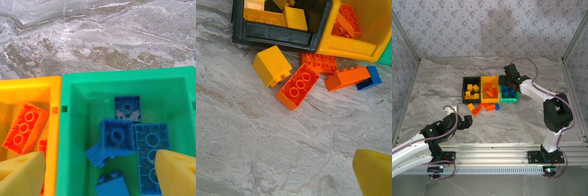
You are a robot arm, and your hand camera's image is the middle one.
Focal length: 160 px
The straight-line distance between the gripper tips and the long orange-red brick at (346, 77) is 19.1 cm.
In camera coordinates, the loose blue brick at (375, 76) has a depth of 25.4 cm.
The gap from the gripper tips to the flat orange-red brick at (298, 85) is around 14.3 cm.
